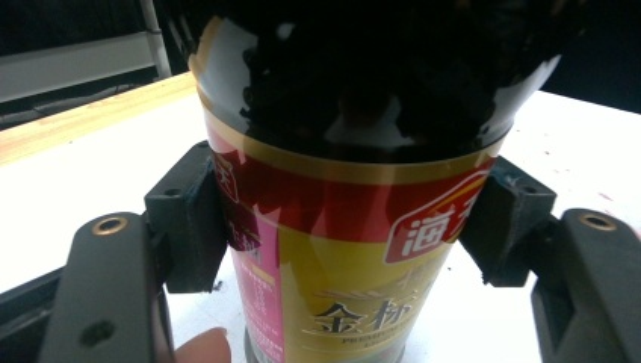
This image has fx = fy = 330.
In this image, is the surface at column 561, row 303 over 5 inches away from the camera? (yes/no)
no
bottle visible? (yes/no)
yes
